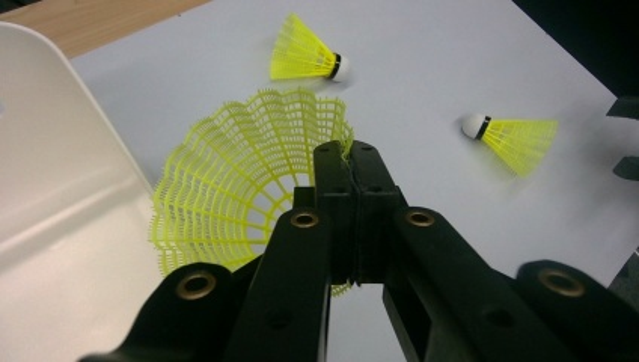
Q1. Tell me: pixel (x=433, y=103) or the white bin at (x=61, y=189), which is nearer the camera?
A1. It's the white bin at (x=61, y=189).

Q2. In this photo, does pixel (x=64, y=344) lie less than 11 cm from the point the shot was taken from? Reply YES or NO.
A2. NO

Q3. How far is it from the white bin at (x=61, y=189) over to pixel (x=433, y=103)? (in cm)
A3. Straight line: 36.8 cm.

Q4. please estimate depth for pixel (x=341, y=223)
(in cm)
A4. Close to 8.7 cm.

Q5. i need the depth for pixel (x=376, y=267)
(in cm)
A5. 8.8 cm or so.

